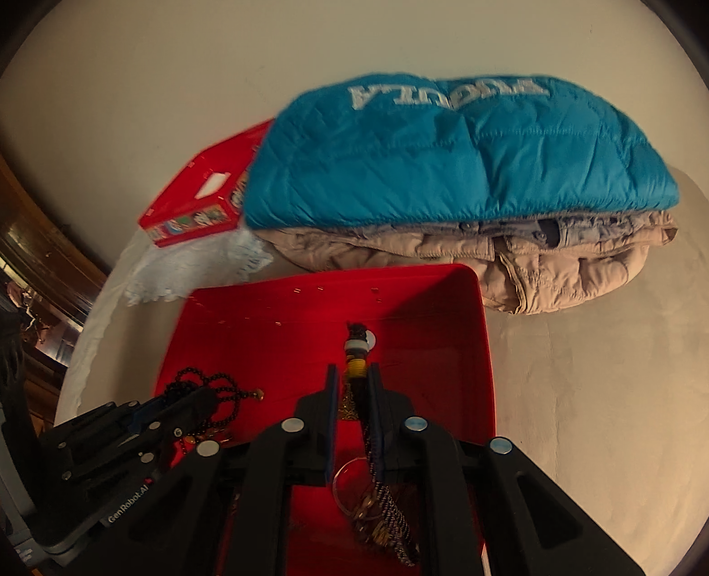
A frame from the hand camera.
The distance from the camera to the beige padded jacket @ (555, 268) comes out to 7 inches.
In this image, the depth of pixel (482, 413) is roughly 5 inches.
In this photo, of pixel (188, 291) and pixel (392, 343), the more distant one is pixel (188, 291).
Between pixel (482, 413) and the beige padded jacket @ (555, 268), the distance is 6 inches.
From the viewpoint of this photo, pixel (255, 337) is 11 inches away.
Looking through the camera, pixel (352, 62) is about 13 inches away.
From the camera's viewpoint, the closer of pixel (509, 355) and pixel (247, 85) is pixel (509, 355).
